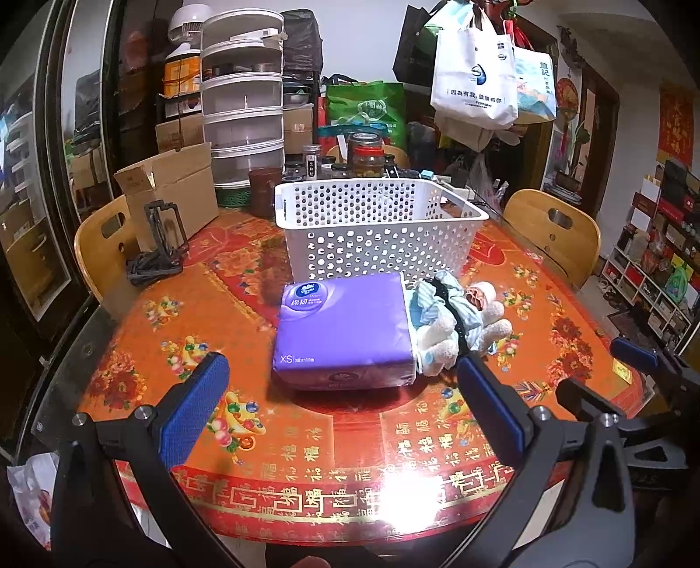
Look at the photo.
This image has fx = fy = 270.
If the left and right halves of the photo were swapped, would the cardboard box @ (178, 176) end up in the left half?

No

Which side of the plush toy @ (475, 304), right or left in the camera view, faces away from the purple tissue pack?

Right

If a robot misplaced the purple tissue pack onto the plush toy's location, which direction in the image fixes it, left or right?

Left

